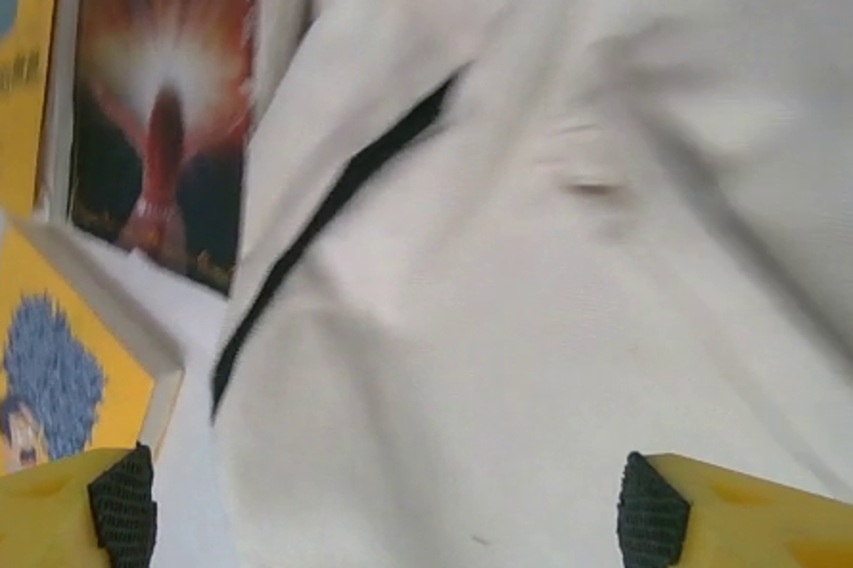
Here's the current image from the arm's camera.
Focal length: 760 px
If a hand at the photo's centre retreats from the yellow book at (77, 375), does it go left or right? Format: JSON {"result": "right"}
If the yellow book is struck on the side facing toward the black zip at (367, 164), which way does it get knocked from the camera's view, left or right? Format: JSON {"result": "left"}
If y coordinates were measured upward from the bottom edge of the photo, which of the yellow book or the black zip at (367, 164) would have the smaller y? Format: JSON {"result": "the yellow book"}
